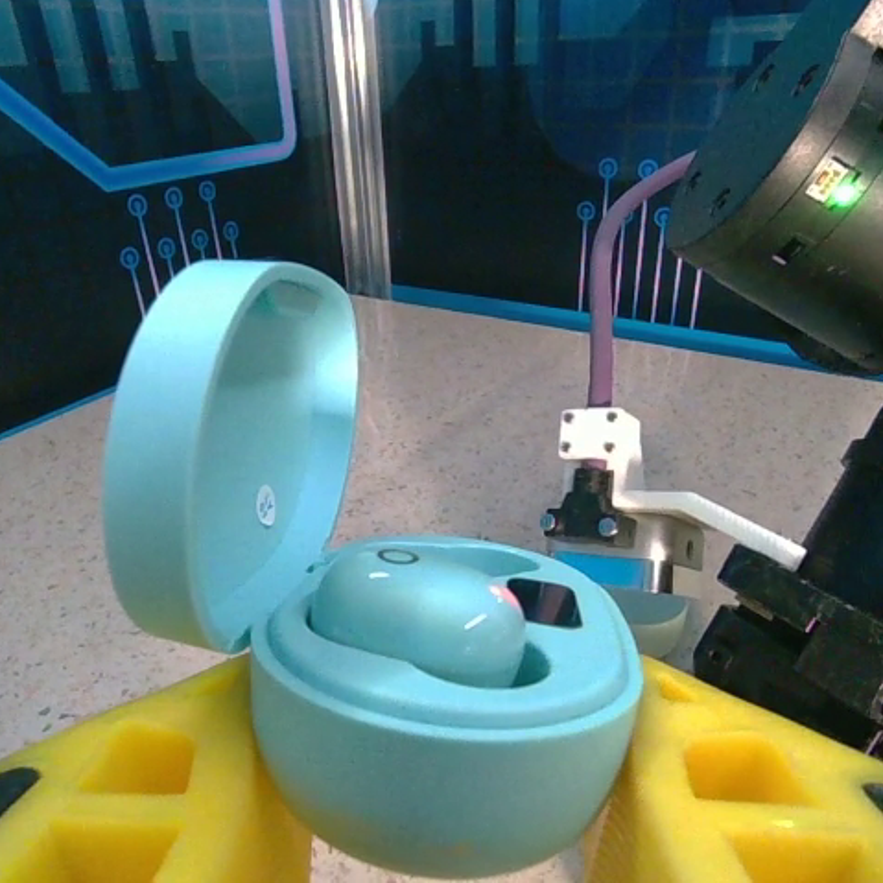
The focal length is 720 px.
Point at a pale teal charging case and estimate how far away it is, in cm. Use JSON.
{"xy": [430, 777], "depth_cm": 5.6}
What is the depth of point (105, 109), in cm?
54.6
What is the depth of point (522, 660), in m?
0.070
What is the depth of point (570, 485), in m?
0.217
